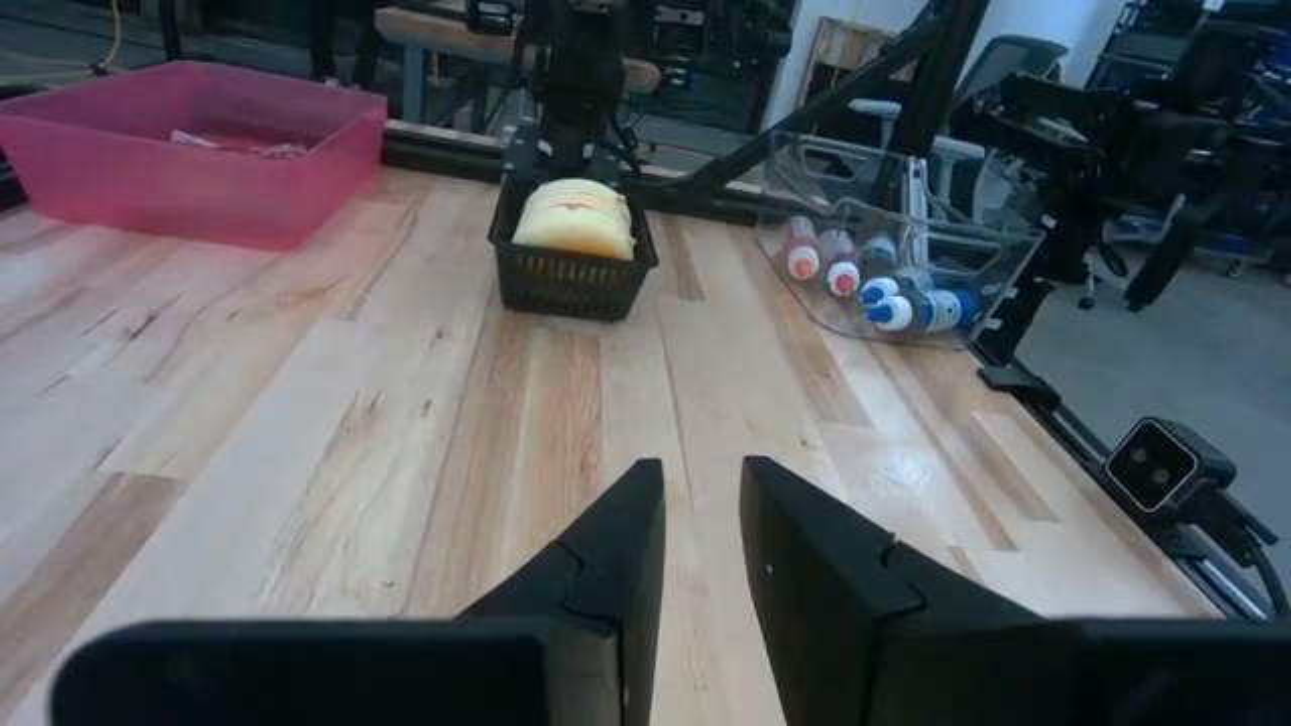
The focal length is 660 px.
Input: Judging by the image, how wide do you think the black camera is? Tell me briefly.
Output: 5.2 cm
